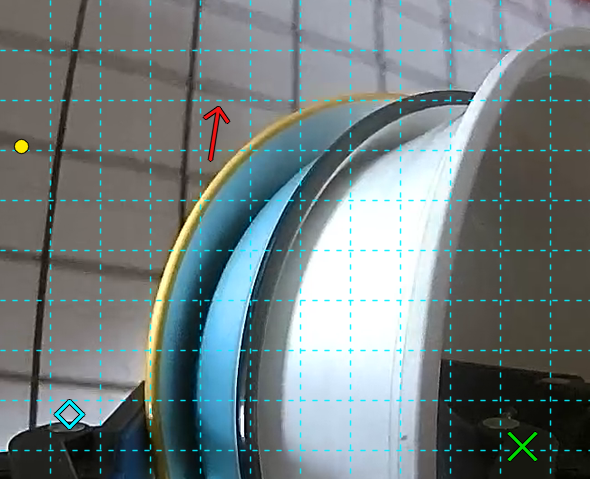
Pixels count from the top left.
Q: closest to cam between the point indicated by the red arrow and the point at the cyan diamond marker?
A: the point at the cyan diamond marker
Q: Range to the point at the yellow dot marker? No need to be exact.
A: 216 mm
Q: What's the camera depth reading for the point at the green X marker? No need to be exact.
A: 94 mm
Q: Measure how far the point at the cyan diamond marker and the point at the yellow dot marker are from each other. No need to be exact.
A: 92 mm
